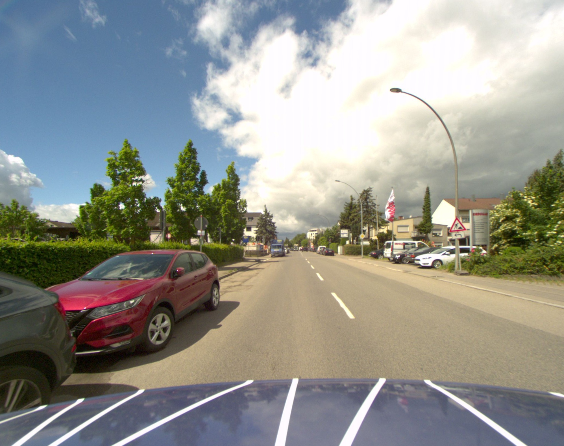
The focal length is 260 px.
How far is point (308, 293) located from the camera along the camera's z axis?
898 cm

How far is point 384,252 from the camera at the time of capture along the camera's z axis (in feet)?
81.6

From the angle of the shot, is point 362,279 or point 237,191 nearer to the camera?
point 362,279

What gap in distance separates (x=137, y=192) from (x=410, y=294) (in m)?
11.3

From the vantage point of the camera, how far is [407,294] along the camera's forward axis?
8.27 m

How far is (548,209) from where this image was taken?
1342cm

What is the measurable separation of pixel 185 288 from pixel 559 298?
10.6 m

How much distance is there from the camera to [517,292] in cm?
815

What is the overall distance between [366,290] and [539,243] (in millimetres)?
11311

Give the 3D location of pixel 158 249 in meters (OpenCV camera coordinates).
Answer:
(-6.17, 1.39, 13.13)

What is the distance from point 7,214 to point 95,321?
45.2 m

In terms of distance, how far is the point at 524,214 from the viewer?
13.7m

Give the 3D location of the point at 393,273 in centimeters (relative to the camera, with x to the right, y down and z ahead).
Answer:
(676, 307, 1500)

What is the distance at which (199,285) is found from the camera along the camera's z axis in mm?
5677

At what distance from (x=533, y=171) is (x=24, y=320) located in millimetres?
45434

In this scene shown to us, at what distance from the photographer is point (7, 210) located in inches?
1394

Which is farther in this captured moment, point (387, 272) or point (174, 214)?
point (174, 214)

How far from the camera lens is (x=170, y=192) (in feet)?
56.7

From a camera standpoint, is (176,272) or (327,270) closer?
(176,272)

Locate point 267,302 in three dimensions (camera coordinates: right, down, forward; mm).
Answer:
(-469, 2501, 7910)

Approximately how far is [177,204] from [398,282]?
13407 mm

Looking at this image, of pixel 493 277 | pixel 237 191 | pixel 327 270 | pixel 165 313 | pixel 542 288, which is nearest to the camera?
pixel 165 313

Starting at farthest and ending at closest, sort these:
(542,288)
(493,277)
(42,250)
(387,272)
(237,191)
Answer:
(237,191), (387,272), (493,277), (542,288), (42,250)
